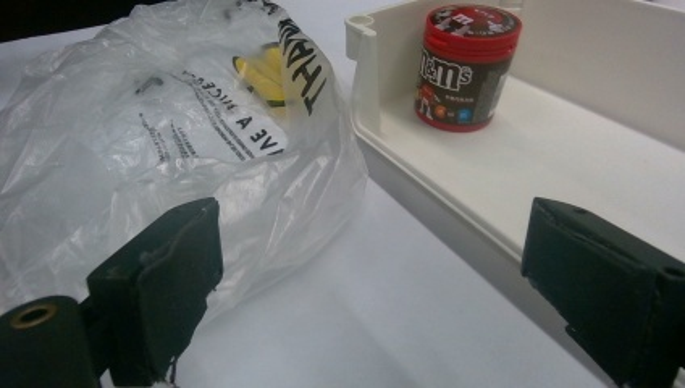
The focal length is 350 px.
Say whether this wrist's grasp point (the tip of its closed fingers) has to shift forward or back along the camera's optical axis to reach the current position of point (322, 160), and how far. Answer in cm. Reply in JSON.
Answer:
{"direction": "forward", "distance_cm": 6.1}

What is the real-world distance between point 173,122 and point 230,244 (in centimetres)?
15.5

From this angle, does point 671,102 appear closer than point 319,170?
No

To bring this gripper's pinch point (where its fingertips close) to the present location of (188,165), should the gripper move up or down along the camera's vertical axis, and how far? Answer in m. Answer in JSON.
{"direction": "up", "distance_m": 0.023}

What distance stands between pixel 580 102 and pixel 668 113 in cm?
5.8

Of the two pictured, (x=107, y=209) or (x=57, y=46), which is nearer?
(x=107, y=209)

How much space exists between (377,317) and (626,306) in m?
0.12

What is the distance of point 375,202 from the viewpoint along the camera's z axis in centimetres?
22.3

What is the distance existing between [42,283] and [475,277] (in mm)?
208

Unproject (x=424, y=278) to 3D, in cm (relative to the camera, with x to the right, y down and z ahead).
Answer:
(4.4, 4.5, 18.7)

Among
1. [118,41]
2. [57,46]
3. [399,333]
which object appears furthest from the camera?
[57,46]

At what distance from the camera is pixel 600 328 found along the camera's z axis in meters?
0.07

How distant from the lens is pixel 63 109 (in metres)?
0.23

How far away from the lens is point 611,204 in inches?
8.74

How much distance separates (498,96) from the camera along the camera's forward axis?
0.26m

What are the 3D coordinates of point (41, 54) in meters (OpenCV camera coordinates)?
(-0.326, -0.151, 0.379)

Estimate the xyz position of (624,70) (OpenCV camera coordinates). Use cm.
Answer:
(21.6, -9.4, 26.6)

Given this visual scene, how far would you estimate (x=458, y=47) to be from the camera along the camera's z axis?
228 mm

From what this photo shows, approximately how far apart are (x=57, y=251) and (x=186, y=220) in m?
0.13

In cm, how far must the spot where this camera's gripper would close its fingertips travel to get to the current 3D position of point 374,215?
10.5

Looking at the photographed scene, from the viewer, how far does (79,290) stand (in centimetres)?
16.0

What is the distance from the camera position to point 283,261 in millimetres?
165

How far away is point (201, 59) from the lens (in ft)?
1.16

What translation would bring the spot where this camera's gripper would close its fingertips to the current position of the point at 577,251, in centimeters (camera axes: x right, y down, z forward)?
(4.2, 0.6, -3.7)

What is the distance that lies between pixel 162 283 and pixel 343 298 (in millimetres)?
125

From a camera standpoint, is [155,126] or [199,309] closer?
[199,309]

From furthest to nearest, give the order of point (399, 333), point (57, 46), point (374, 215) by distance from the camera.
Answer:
1. point (57, 46)
2. point (374, 215)
3. point (399, 333)
